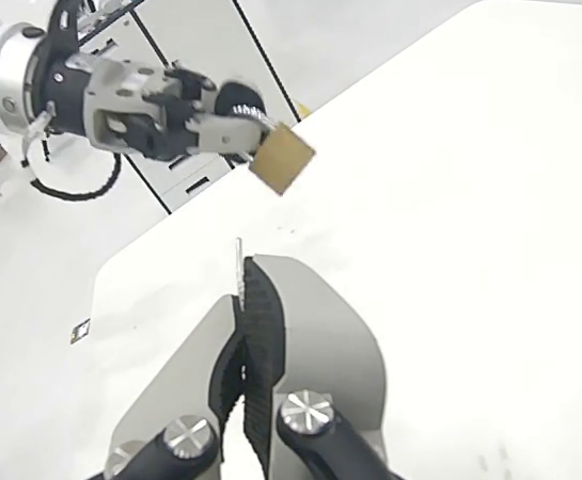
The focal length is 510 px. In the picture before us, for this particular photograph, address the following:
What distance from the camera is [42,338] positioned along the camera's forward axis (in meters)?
2.254

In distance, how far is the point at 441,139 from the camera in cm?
46.9

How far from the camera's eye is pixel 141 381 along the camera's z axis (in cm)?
40.6

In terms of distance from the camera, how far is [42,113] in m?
0.340

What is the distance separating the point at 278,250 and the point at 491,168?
0.581ft

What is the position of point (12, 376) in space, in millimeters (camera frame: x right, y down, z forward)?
(-1264, 614, 2141)

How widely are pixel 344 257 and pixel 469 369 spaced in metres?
0.152

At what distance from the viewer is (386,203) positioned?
0.433 metres

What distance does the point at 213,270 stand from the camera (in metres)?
0.494

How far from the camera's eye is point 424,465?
0.237 metres

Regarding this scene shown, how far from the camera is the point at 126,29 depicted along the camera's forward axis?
1.821 metres

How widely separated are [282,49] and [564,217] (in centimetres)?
344.0

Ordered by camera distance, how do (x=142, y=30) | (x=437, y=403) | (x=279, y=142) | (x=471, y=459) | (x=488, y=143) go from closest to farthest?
(x=471, y=459)
(x=437, y=403)
(x=279, y=142)
(x=488, y=143)
(x=142, y=30)

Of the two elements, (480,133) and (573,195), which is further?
(480,133)

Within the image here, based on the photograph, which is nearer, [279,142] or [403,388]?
[403,388]

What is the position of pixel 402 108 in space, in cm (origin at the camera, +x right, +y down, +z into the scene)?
(11.2, -13.3, 55.4)

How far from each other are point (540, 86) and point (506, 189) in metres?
0.134

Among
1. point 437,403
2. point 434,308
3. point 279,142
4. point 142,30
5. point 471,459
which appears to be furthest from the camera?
point 142,30

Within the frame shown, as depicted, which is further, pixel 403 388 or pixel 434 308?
pixel 434 308

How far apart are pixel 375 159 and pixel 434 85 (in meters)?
0.120

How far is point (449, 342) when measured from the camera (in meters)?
0.289

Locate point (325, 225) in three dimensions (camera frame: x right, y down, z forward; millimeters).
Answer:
(30, -12, 452)

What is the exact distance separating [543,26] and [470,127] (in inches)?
6.44
